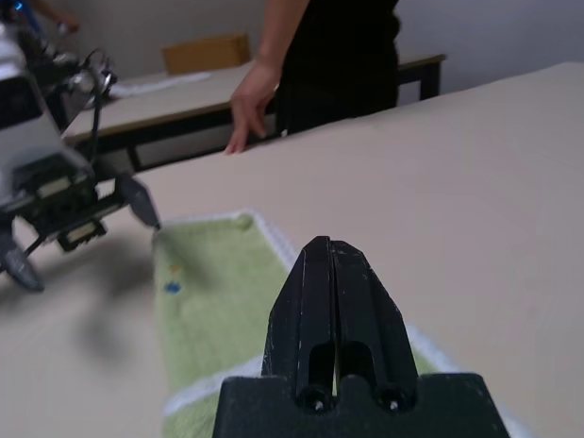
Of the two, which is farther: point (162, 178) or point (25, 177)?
point (162, 178)

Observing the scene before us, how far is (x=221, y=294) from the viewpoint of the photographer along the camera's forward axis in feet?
0.91

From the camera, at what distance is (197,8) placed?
1748 millimetres

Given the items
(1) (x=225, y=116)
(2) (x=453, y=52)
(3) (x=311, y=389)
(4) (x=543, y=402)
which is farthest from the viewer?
(2) (x=453, y=52)

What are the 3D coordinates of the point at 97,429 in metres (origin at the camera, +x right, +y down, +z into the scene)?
(-0.107, 0.116, 0.204)

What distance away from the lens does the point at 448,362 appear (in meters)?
0.20

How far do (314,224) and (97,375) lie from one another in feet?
0.71

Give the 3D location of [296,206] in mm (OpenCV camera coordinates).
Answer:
(5, -14, 403)

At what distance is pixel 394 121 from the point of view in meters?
0.63

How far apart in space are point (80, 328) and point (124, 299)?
1.43 inches

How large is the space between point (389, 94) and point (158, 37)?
142.8 cm

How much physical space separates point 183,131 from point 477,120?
59.3cm

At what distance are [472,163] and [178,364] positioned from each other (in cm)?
38.7

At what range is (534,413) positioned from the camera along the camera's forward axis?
0.597 feet

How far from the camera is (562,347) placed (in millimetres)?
212

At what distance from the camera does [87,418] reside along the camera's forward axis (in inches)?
8.30

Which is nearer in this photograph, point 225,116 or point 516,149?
point 516,149

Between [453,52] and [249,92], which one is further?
[453,52]

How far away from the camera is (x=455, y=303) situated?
0.25 m

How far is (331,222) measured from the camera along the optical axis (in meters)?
0.36

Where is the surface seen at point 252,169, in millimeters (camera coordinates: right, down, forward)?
(-54, -68, 516)

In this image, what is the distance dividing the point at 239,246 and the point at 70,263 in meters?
0.17

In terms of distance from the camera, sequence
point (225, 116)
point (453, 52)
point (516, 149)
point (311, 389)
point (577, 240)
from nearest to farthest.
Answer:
point (311, 389)
point (577, 240)
point (516, 149)
point (225, 116)
point (453, 52)
